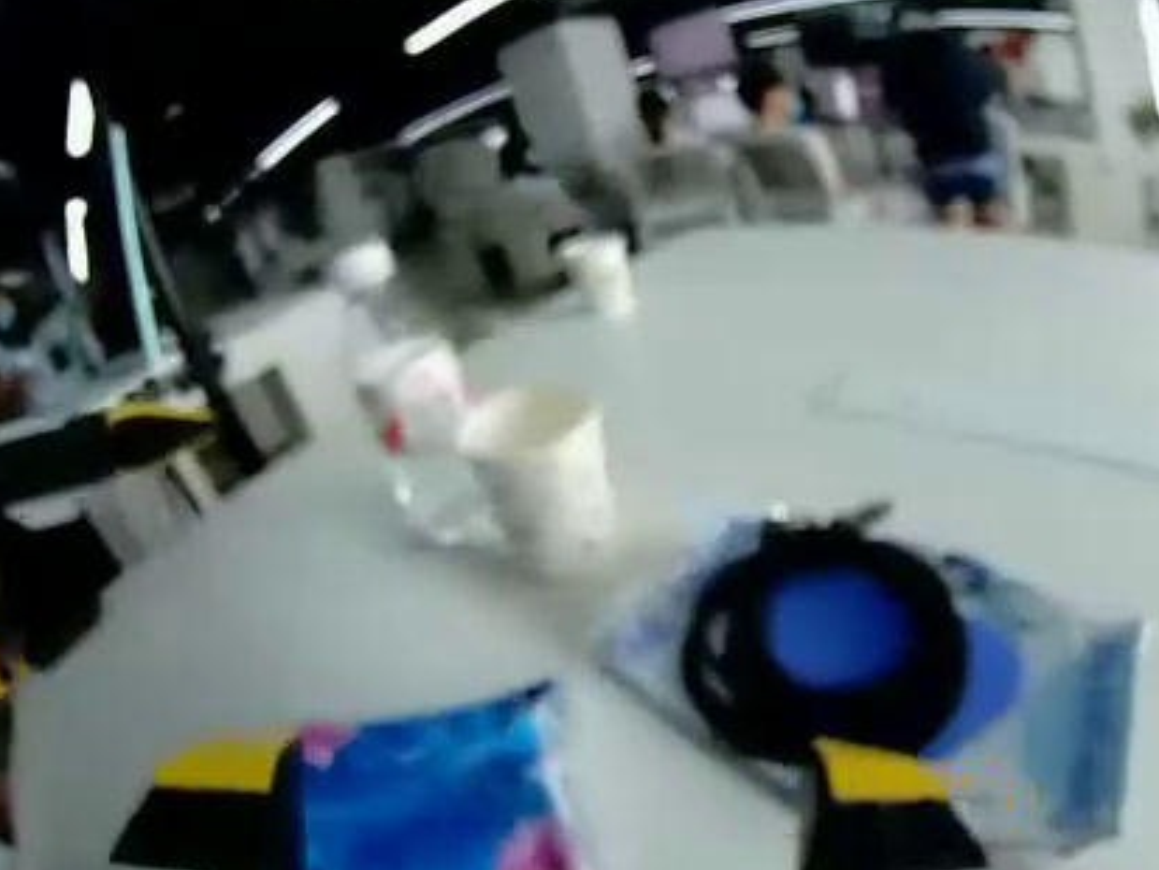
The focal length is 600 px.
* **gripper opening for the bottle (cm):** 5.8
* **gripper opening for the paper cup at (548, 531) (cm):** 5.4
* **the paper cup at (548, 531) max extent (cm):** 9.4
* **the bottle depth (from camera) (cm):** 29.9
